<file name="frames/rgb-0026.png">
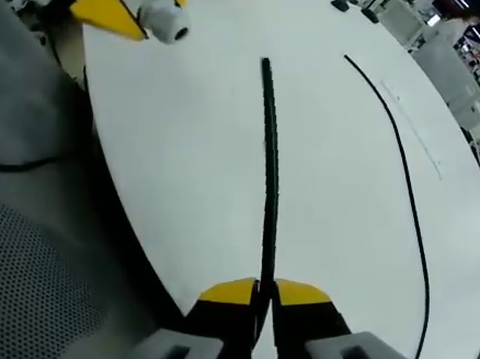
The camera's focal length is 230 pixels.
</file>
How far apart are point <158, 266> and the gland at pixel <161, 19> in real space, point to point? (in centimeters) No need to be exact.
18 cm.
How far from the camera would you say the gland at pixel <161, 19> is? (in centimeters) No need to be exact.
9 cm.
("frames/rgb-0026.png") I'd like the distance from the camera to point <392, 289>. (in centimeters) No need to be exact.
24 cm.
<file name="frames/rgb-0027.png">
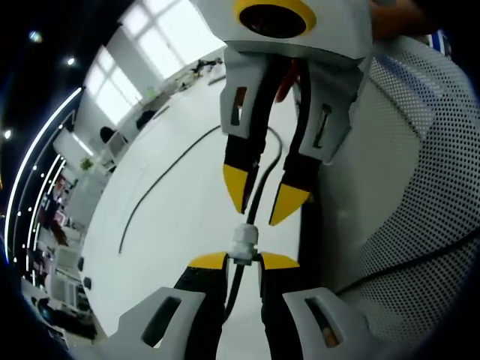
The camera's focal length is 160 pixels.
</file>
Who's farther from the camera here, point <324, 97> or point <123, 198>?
Point <123, 198>.
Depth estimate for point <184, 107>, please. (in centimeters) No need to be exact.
82 cm.
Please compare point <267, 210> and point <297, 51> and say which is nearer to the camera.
Point <297, 51>.
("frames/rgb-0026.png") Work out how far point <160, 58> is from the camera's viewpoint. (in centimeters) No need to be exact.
26 cm.
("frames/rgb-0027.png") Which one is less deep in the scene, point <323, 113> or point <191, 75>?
Point <323, 113>.
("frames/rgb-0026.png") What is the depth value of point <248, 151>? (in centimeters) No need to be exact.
25 cm.
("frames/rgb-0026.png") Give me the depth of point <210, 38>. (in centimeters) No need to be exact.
30 cm.
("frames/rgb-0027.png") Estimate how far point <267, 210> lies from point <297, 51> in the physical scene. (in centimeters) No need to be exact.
22 cm.
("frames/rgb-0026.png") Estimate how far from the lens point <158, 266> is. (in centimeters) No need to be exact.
18 cm.
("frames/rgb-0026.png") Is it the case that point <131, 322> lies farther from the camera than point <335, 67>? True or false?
False.
